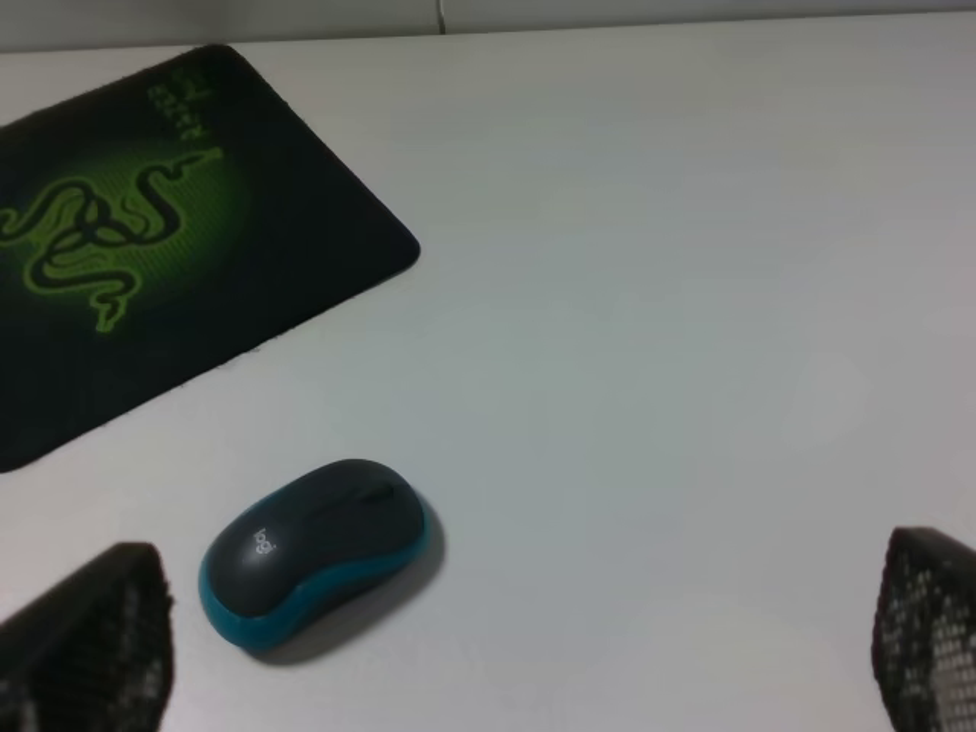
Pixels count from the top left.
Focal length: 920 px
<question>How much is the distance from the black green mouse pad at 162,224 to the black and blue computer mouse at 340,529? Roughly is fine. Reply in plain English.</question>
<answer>Taking depth into account, the black green mouse pad at 162,224 and the black and blue computer mouse at 340,529 are 261 millimetres apart.</answer>
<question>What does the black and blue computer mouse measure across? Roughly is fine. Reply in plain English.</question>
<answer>A gripper closing on the black and blue computer mouse needs an opening of about 53 millimetres.</answer>
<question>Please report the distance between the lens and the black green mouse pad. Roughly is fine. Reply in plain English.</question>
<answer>The black green mouse pad is at a depth of 545 millimetres.</answer>
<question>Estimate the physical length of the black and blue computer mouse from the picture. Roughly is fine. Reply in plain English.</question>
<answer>Taking its longest dimension, the black and blue computer mouse measures about 97 millimetres.</answer>
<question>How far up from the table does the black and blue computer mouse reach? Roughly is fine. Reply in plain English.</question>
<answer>The black and blue computer mouse stands 38 millimetres high.</answer>
